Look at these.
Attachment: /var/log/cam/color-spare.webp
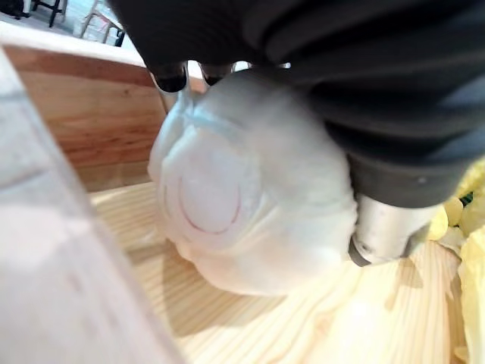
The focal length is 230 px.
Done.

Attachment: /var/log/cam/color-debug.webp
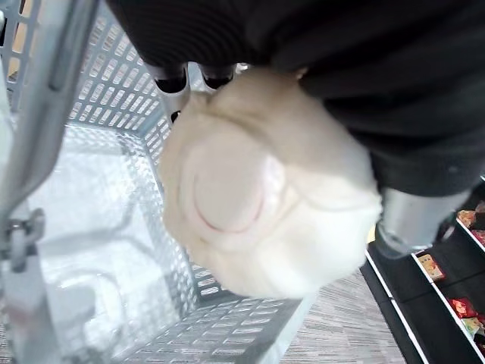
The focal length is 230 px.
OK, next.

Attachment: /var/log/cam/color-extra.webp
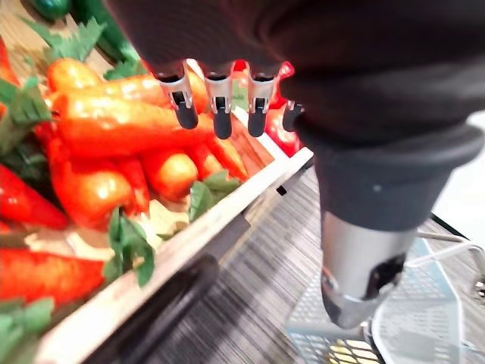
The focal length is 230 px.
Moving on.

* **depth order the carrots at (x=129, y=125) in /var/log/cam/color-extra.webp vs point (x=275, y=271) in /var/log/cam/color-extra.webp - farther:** point (x=275, y=271) in /var/log/cam/color-extra.webp
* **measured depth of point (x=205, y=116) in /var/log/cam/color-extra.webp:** 0.241 meters
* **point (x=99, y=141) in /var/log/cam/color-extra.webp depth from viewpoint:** 0.170 meters
